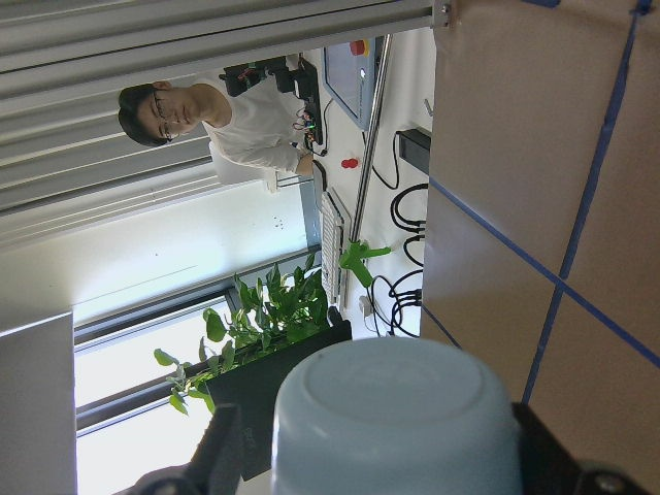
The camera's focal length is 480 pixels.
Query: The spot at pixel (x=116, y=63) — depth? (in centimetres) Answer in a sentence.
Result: The z-distance from the camera to the spot at pixel (x=116, y=63) is 39cm.
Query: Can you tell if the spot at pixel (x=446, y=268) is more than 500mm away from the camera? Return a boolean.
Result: true
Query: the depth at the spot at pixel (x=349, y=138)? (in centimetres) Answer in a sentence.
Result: The spot at pixel (x=349, y=138) has a depth from the camera of 106cm.
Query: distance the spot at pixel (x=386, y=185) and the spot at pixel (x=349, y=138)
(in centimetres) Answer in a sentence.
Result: The real-world distance between the spot at pixel (x=386, y=185) and the spot at pixel (x=349, y=138) is approximately 17cm.
